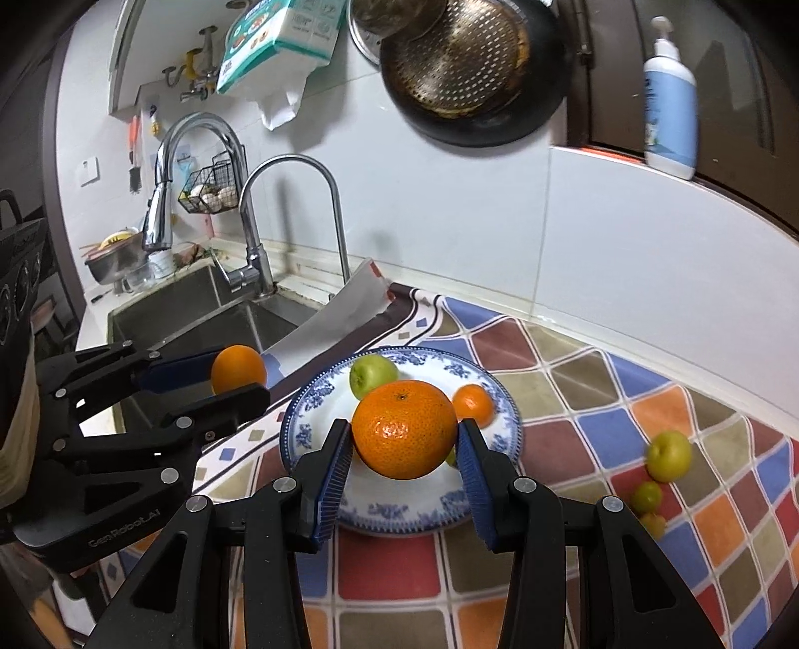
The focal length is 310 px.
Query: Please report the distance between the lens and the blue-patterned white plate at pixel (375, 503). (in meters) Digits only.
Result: 0.210
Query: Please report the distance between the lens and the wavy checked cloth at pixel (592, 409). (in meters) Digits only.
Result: 0.279
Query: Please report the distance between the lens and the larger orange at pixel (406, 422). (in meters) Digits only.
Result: 0.106
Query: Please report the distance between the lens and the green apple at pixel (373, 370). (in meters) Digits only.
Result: 0.283
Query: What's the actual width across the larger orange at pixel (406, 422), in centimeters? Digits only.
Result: 4.0
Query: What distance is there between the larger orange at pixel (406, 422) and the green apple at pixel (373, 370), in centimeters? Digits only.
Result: 17.8
